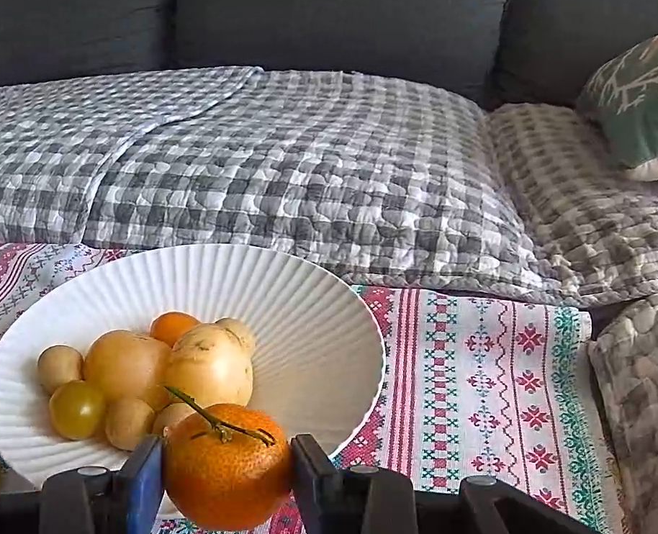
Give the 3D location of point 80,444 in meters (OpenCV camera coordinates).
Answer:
(-0.116, 0.084, 0.224)

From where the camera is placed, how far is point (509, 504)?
8.3 centimetres

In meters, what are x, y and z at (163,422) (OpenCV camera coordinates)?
(-0.073, 0.069, 0.223)

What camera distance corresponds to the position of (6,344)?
0.259 metres

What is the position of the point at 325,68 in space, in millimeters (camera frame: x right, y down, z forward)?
(4, -313, 808)

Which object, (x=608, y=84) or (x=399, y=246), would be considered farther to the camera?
(x=608, y=84)

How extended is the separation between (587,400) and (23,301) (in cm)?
38.7

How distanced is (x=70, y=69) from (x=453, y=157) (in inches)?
29.72

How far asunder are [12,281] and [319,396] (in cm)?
27.6

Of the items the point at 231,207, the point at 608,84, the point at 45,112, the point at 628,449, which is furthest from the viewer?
the point at 45,112

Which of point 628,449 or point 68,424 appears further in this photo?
point 628,449

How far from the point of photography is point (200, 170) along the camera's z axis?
0.432 meters

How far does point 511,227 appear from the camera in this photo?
39.5cm

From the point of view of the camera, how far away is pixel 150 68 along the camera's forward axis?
2.890 feet

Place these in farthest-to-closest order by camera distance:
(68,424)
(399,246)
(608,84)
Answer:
(608,84), (399,246), (68,424)

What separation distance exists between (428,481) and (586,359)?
138mm

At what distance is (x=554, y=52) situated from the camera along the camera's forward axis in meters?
0.722

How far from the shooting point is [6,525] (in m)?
0.070

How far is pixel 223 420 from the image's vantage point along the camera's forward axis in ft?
0.424

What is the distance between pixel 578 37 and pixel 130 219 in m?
0.698

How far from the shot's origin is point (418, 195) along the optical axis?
40.3cm

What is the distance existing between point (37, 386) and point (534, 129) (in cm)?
63.3

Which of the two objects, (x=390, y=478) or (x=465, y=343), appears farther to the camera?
(x=465, y=343)
